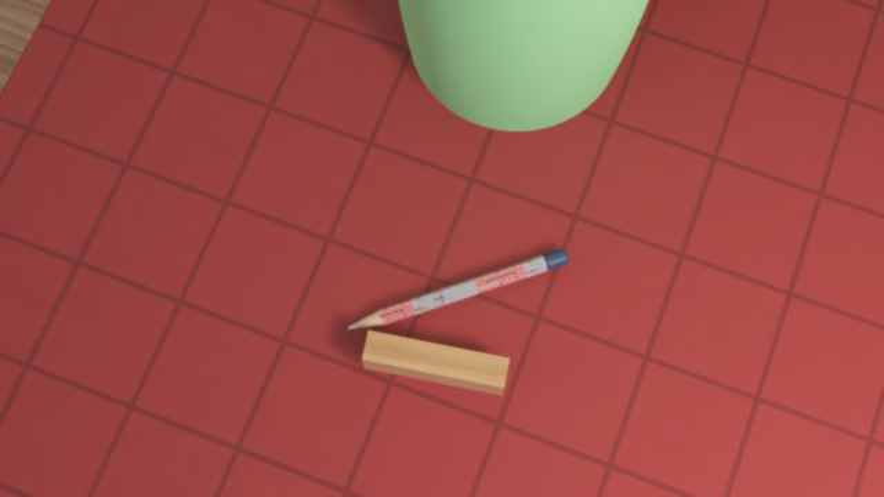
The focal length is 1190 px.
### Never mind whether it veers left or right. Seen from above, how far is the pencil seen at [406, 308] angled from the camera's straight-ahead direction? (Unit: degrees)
72

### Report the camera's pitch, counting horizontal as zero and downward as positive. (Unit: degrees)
73

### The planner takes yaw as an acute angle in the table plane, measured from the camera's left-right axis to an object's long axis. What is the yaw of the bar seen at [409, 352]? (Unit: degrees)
11

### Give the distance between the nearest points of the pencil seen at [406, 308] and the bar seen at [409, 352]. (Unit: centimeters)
0.5

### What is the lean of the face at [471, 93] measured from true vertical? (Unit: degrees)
4

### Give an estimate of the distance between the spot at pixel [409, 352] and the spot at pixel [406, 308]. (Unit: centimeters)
2.7

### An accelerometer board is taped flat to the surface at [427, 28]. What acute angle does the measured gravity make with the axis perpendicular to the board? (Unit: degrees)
88

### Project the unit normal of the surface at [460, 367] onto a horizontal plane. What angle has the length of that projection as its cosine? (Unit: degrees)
90

